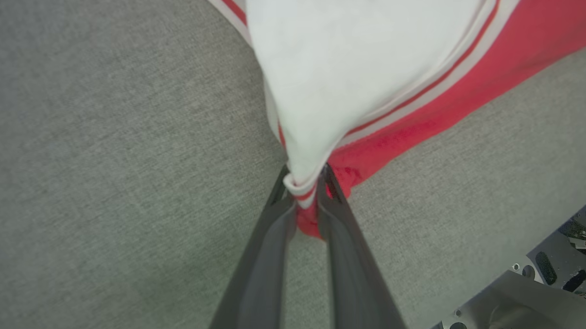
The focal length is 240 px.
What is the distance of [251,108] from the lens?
0.361 ft

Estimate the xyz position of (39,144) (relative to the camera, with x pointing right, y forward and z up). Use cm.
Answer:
(-11.4, 10.3, 0.9)

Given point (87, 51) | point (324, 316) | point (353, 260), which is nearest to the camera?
point (353, 260)

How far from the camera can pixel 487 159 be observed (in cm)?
12.8

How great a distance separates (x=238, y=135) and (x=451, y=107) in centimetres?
10.8

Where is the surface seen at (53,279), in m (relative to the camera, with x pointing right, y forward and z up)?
(-0.110, 0.106, -0.053)

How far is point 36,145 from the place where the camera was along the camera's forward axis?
102 millimetres

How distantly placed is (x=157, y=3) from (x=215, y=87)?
48 mm

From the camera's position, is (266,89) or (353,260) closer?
(353,260)

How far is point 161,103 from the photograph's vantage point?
0.349ft

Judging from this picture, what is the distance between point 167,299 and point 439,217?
0.143 m

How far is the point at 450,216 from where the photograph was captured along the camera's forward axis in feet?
0.420

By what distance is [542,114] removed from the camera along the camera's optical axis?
5.16 inches

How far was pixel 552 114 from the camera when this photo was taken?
132 millimetres

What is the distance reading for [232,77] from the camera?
4.28 inches

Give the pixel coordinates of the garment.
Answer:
(356, 58)

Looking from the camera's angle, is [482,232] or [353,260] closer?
[353,260]

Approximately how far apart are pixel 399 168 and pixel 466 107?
49 millimetres
